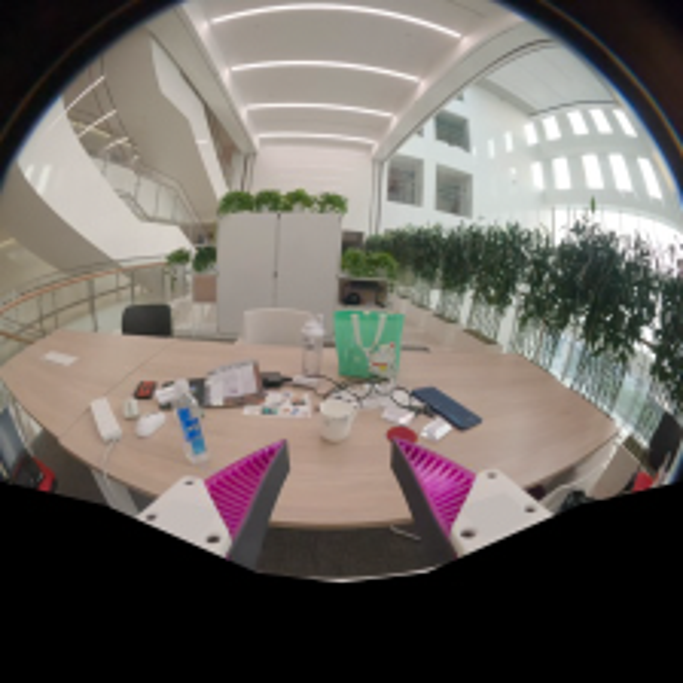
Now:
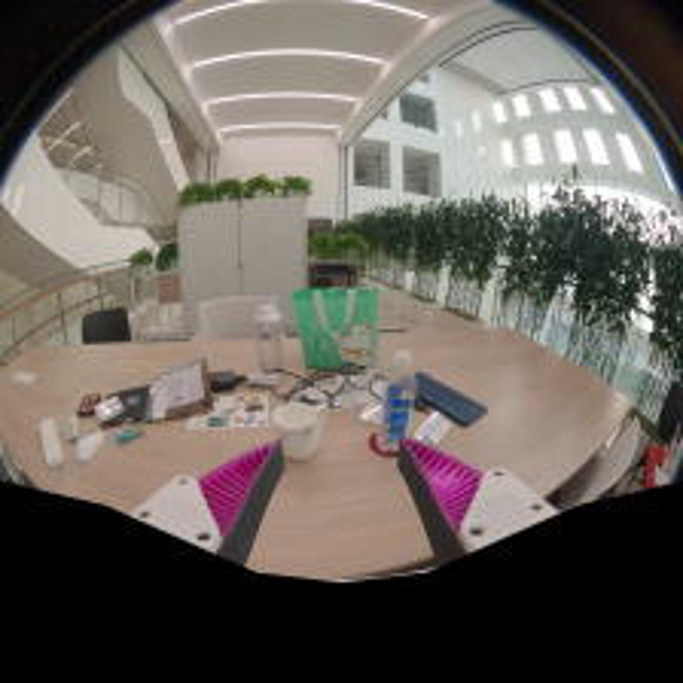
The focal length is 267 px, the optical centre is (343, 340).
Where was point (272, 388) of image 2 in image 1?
[313, 389]
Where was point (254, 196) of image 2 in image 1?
[293, 209]
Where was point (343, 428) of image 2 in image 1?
[367, 423]
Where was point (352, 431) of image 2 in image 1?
[375, 425]
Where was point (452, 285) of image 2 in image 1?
[474, 308]
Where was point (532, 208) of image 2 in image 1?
[552, 240]
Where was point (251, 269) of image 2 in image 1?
[286, 279]
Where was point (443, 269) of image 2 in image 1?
[467, 293]
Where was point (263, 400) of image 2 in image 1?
[305, 397]
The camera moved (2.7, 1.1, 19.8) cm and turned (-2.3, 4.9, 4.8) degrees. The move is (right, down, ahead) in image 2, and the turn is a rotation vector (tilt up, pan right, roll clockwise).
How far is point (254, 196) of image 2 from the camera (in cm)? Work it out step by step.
Same point in image 1: (293, 209)
Lens distortion: too large to triangulate
Estimated depth ≈ 270.2 cm
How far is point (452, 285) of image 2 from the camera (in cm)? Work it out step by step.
Same point in image 1: (474, 308)
Lens distortion: too large to triangulate
Estimated depth ≈ 322.6 cm
